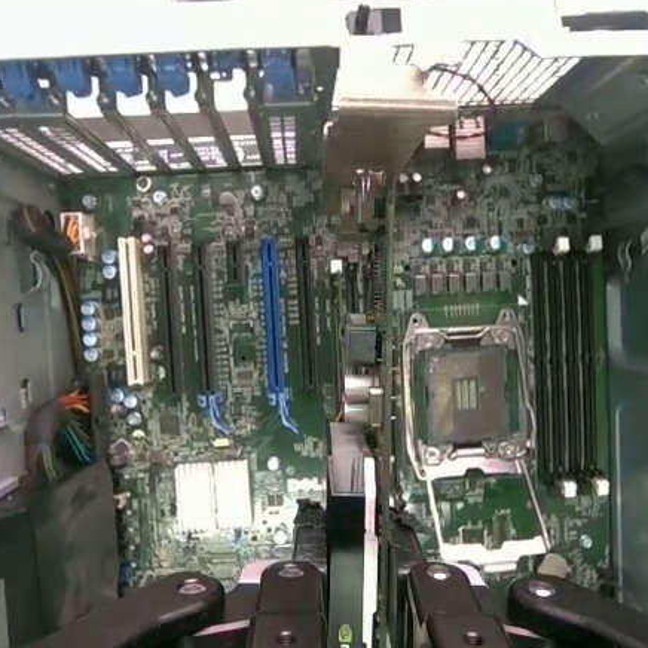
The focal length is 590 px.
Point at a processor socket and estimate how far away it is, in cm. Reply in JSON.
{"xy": [468, 393], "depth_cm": 36.1}
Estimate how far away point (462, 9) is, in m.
0.203
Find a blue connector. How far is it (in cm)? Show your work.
Pixel: (271, 315)
Edge pixels: (262, 238), (284, 427)
Span in pixels = √((284 - 262)² + (427 - 238)²) = 190 px
True span ≈ 11.2 cm
Depth = focal length × true span / span in pixels = 590 × 11.2 / 190 = 34.8 cm
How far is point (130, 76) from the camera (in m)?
0.230
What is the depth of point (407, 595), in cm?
10.6
